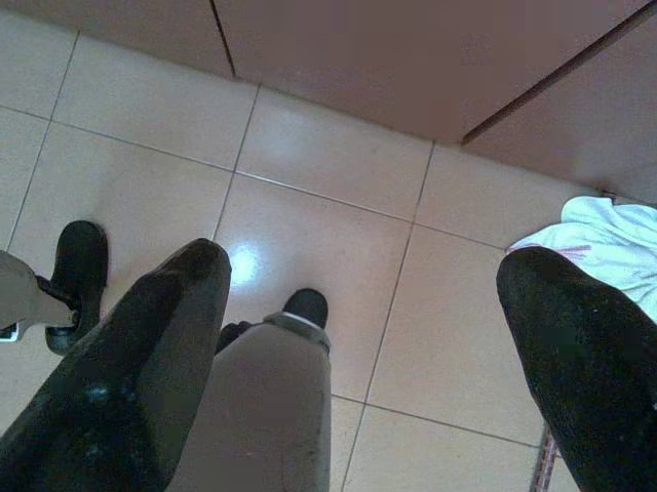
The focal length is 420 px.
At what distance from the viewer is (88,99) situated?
637mm

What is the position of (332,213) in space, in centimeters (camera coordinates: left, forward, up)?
(-0.8, 66.1, 4.1)

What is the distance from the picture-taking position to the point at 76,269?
0.603 meters

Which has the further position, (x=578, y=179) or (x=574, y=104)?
(x=578, y=179)

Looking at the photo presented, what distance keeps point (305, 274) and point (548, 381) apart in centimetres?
58.3

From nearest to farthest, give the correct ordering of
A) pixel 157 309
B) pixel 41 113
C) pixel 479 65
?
pixel 157 309 < pixel 479 65 < pixel 41 113

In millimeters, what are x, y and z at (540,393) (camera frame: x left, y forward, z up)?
(-43, 82, -31)

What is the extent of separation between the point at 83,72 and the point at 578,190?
81.5 cm

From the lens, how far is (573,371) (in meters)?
0.071

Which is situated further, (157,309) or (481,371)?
(481,371)

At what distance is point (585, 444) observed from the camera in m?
0.069

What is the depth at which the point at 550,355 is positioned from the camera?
0.254ft

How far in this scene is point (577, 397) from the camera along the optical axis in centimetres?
7.0

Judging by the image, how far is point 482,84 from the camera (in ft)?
1.475

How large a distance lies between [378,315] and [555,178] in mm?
370

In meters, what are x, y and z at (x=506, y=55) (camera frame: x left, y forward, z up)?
(-0.170, 0.389, 0.173)

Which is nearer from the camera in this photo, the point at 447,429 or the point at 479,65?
the point at 479,65

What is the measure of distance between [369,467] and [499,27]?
0.628 m

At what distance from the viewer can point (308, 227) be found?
0.658m

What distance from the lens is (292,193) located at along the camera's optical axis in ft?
2.161

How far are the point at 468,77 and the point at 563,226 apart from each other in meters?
0.356

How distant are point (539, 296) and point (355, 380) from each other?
609 millimetres

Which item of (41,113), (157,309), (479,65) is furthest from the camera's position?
(41,113)
